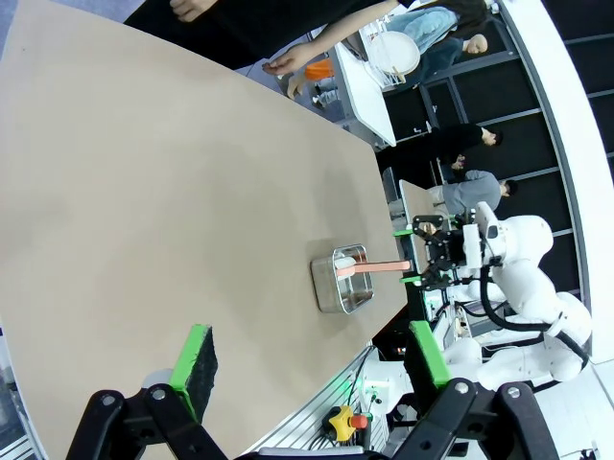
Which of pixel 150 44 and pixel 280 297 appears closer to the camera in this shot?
pixel 150 44

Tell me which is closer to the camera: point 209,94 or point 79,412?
point 79,412

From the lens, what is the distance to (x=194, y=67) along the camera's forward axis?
0.479 metres

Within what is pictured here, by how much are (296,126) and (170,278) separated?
48.0 centimetres

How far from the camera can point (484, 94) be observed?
3.788 meters

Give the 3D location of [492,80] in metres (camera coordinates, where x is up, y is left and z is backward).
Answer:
(1.961, -2.359, -3.683)

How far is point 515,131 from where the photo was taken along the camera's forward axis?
3.636m

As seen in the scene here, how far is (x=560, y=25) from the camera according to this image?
9.262 ft

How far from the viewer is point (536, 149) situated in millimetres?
3510

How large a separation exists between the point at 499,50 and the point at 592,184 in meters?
2.020

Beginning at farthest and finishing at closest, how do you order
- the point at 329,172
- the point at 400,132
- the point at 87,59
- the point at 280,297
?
1. the point at 400,132
2. the point at 329,172
3. the point at 280,297
4. the point at 87,59

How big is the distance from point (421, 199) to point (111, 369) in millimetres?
2511

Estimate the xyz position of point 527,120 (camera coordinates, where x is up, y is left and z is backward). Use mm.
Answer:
(1416, -2707, -3521)

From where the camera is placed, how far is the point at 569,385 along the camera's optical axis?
3.009m

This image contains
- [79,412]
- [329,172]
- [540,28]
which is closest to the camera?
[79,412]

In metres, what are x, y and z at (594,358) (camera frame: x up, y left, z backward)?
(-1.535, -3.574, -3.059)

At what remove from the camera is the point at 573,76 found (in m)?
2.888

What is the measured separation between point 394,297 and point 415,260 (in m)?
1.061

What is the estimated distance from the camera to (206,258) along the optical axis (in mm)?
435

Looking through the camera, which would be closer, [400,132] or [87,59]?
[87,59]

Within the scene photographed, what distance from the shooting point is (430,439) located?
77mm

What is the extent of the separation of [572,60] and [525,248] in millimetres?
4057

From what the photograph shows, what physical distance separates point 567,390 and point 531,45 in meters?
4.082
